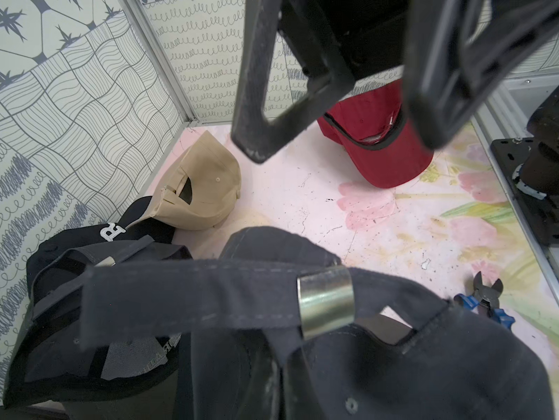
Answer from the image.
(1) Could you figure out which of the metal buckle near <325, 301> and the beige cap near <201, 189> is farther away?
Solution: the beige cap
(2) Could you figure out which of the point at <130, 119> and the point at <203, 238> is farther away?
Solution: the point at <130, 119>
(3) Could you figure out which of the point at <146, 24> and the point at <259, 105> is farther away?
Solution: the point at <146, 24>
(4) Could you figure out which of the point at <238, 132> and the point at <412, 221> is farther away?
Solution: the point at <412, 221>
(5) the depth at the point at <237, 400>? Roughly is fine.
Solution: 9 centimeters
